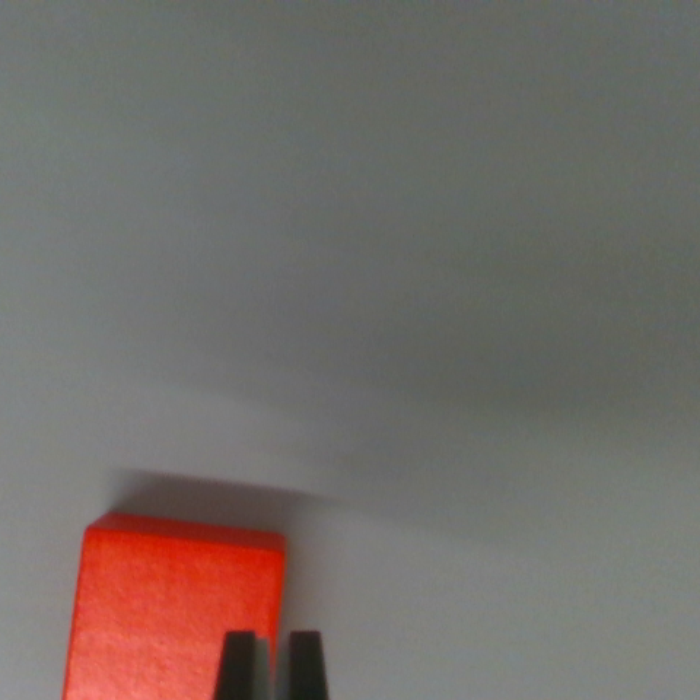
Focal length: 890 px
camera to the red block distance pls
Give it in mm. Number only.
190
